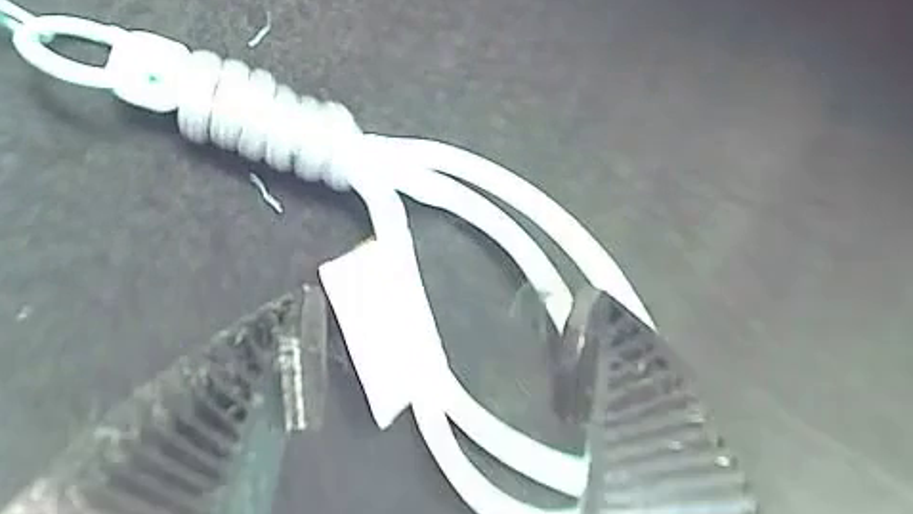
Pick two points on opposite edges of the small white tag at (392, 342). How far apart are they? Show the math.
Physical size ≈ 3.4 cm
Edge pixels: (357, 249), (414, 397)
Apparent size = √((414 − 357)² + (397 − 249)²) = 159 px
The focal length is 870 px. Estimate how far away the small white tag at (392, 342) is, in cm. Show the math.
Distance from the camera = focal length × physical size / apparent size = 870 × 3.4 / 159 = 18.6 cm
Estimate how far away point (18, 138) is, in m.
0.164
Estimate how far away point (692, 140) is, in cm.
20.1
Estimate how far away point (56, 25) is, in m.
0.164
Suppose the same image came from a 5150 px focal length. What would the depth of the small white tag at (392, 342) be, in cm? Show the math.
Distance from the camera = focal length × physical size / apparent size = 5150 × 3.4 / 159 = 110.1 cm
